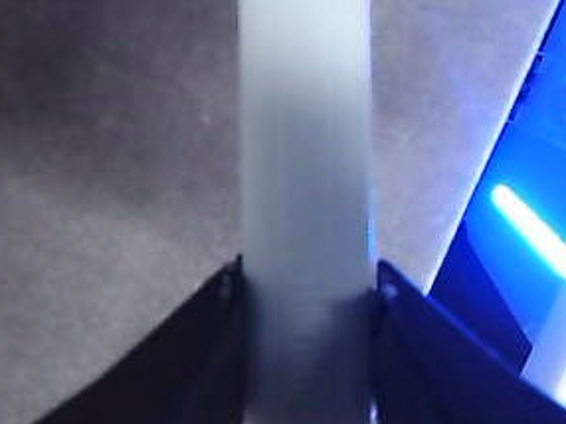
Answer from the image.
Give the depth of the spot at pixel <216, 236> relative to the camera.
A: 12.6 cm
B: 22.2 cm
B: 22.2 cm
Which has the lower depth value, the spot at pixel <50, 119> or the spot at pixel <141, 387>?
A: the spot at pixel <50, 119>
B: the spot at pixel <141, 387>
B: the spot at pixel <141, 387>
Distance from camera: which is greater, the spot at pixel <305, 18> or the spot at pixel <216, 139>?
A: the spot at pixel <216, 139>
B: the spot at pixel <305, 18>
A: the spot at pixel <216, 139>
Tell me the distance between the camera and the shaft at <303, 30>.
A: 11.1 cm
B: 5.5 cm
C: 1.4 cm
D: 2.7 cm
A: 11.1 cm
